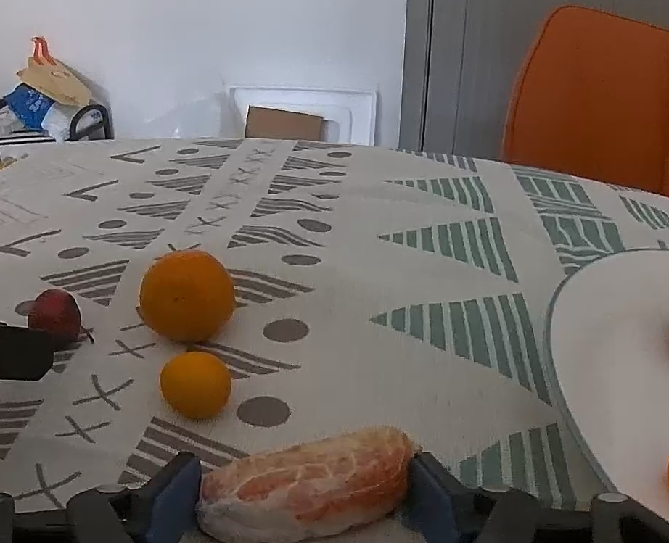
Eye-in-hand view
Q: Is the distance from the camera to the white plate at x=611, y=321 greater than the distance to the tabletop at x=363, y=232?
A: No.
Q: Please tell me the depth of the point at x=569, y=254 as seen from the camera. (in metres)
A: I'd say 0.293 metres.
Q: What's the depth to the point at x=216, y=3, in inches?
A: Looks like 60.0 inches.
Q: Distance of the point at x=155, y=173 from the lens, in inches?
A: 15.5 inches from the camera.
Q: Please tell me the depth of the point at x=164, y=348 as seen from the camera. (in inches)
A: About 8.5 inches from the camera.
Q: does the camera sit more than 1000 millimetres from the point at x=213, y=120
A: Yes.
